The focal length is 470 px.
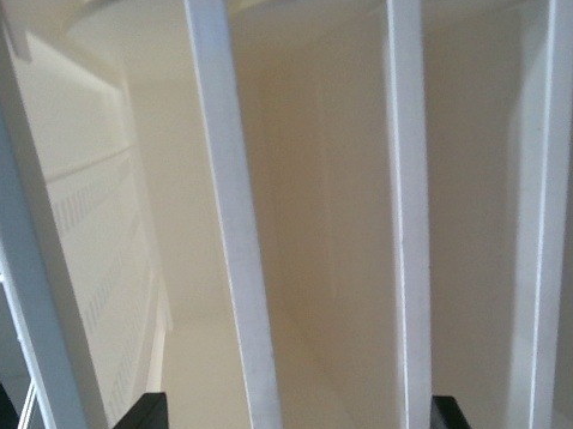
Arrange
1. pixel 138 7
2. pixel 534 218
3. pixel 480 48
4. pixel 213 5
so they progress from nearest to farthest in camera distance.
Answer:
pixel 213 5
pixel 138 7
pixel 534 218
pixel 480 48

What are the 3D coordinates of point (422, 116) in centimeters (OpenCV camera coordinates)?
(4.9, -3.5, 16.6)

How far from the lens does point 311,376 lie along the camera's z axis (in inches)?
14.87

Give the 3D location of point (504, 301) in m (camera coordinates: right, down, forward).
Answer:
(0.111, 0.044, 0.226)

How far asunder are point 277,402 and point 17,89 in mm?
136

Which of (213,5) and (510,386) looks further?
(510,386)

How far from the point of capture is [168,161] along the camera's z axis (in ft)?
1.612

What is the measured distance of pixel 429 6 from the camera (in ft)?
0.644

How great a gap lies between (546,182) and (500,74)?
0.057m

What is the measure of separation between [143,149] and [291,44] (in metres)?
0.255

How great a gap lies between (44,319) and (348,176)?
0.487 feet

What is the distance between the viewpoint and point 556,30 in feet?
0.581

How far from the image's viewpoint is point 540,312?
0.655 ft

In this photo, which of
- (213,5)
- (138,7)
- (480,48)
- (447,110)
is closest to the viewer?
(213,5)

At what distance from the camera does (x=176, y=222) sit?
0.504 meters

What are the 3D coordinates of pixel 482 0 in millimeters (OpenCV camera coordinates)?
(81, -88, 191)

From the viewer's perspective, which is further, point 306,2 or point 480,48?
point 480,48

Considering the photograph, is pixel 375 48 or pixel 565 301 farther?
pixel 565 301

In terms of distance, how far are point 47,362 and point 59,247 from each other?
0.122 feet

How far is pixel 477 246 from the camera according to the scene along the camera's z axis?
0.246 metres

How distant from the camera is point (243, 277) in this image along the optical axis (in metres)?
0.160

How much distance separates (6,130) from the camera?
14.0 cm

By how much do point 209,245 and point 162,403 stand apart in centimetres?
36.7
